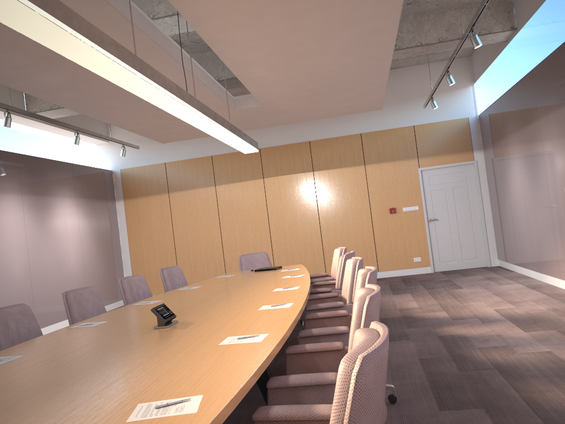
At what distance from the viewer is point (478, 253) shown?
9900 mm

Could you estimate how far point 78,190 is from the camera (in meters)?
9.68

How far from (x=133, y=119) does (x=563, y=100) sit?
18.5ft

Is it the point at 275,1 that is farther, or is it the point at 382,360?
the point at 275,1

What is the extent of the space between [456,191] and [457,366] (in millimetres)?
6537

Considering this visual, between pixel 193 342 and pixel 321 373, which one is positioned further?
pixel 193 342

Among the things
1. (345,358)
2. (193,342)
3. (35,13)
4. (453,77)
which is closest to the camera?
(345,358)

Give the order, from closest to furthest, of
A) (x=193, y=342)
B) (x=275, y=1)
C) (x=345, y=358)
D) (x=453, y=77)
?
1. (x=345, y=358)
2. (x=193, y=342)
3. (x=275, y=1)
4. (x=453, y=77)

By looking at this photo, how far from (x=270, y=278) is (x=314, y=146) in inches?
212

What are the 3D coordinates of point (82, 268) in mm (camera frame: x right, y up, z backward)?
(-3871, -1095, -9470)

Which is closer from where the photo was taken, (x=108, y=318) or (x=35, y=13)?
(x=35, y=13)

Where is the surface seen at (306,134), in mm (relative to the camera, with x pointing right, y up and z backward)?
(511, 1651, -10420)

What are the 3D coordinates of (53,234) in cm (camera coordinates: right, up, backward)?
(-408, -41, -871)

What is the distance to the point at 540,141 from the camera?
22.3ft

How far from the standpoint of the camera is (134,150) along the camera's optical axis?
11039mm

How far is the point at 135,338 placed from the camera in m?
2.97

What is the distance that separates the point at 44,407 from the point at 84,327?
1890 millimetres

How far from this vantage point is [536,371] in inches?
145

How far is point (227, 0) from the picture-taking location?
149 inches

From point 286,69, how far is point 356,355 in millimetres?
4701

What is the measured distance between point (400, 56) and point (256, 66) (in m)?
3.31

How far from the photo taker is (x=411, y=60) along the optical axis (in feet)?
31.8

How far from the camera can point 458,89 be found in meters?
9.94
